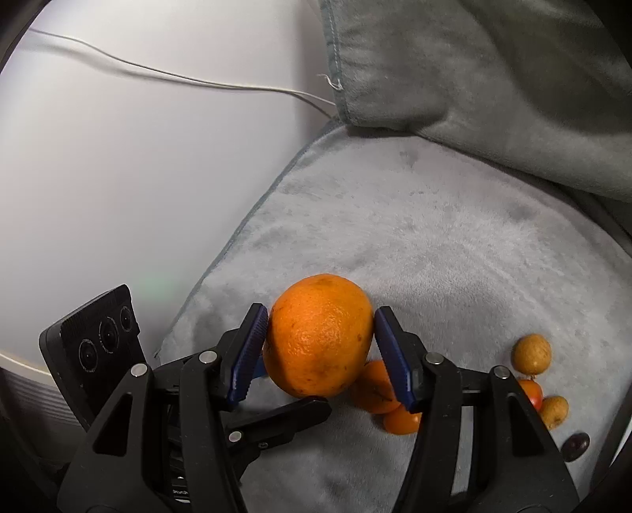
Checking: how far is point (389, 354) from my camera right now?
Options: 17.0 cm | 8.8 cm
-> 8.8 cm
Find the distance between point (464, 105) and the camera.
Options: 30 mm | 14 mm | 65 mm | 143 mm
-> 143 mm
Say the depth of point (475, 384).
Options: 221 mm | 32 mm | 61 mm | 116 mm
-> 61 mm
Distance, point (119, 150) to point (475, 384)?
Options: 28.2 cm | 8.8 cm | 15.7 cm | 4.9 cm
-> 28.2 cm
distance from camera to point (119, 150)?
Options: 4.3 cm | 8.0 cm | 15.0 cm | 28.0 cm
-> 15.0 cm
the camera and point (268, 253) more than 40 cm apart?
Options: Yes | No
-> No
